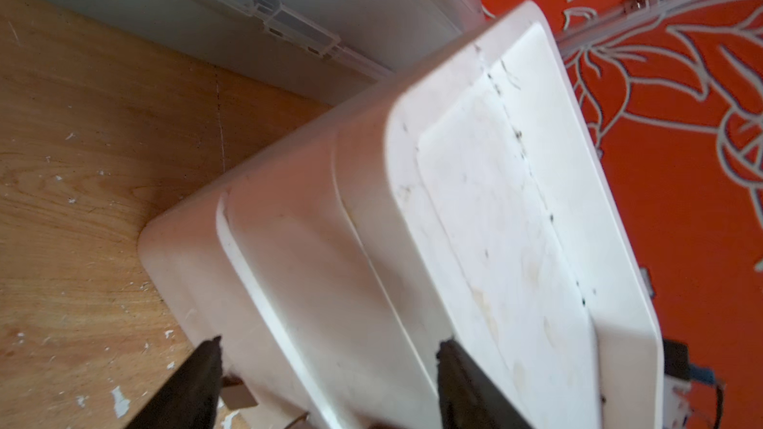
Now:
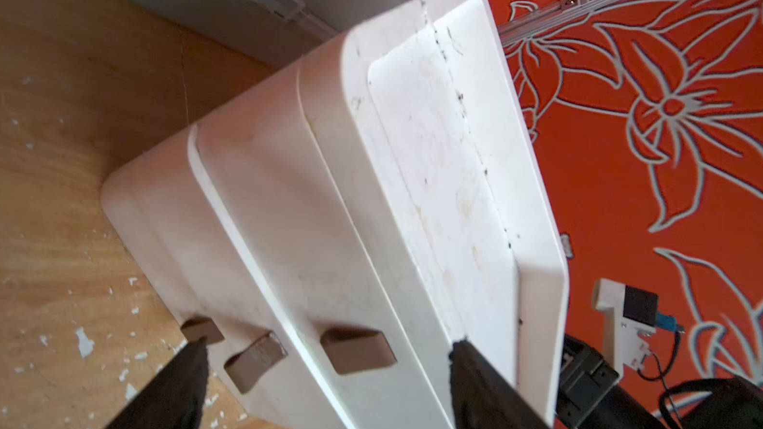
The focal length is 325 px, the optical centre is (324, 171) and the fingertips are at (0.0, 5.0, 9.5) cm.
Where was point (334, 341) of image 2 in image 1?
out of view
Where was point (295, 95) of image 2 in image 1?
[331, 178]
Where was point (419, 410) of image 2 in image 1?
out of view
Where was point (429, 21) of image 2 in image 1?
[486, 67]
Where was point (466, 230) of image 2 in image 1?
[534, 302]
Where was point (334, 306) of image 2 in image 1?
[380, 403]
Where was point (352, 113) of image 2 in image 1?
[399, 206]
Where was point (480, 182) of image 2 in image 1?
[546, 232]
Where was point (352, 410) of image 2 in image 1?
out of view
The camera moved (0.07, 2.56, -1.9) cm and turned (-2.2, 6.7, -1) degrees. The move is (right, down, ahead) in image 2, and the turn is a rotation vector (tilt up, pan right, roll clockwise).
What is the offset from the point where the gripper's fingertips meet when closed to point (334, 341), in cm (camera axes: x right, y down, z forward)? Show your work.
In image 1: out of view, so can't triangulate
Depth ≈ 17.1 cm
Right of the camera ≈ 0.6 cm
Down from the camera ≈ 8.4 cm
From the fingertips = (right, down, depth) - fingertips = (0.6, 8.4, 17.1) - (0.0, 5.0, 9.5) = (0.6, 3.4, 7.6) cm
If I closed now, would that point be between the fingertips? no
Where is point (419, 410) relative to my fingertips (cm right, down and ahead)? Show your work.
In image 1: out of view, so can't triangulate
Depth ≈ 17.3 cm
Right of the camera ≈ 5.1 cm
Down from the camera ≈ 12.0 cm
From the fingertips = (right, down, depth) - fingertips = (5.1, 12.0, 17.3) - (0.0, 5.0, 9.5) = (5.1, 7.0, 7.8) cm
If I closed now, would that point be between the fingertips? no
